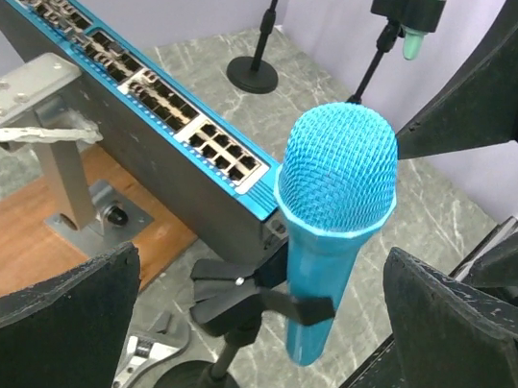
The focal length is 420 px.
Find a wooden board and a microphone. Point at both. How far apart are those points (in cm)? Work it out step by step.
Wooden board: at (0, 254), depth ≈ 49.8 cm
Microphone: at (334, 187), depth ≈ 14.8 cm
Difference in the image plane ≈ 36.3 cm
Depth difference = 49.8 - 14.8 = 35.0 cm
Distance = sqrt(difference in the image plane^2 + depth difference^2) = sqrt(36.3^2 + 35.0^2) = 50.4 cm
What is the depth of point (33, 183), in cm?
56.8
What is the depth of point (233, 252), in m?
0.47
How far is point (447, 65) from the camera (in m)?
0.81
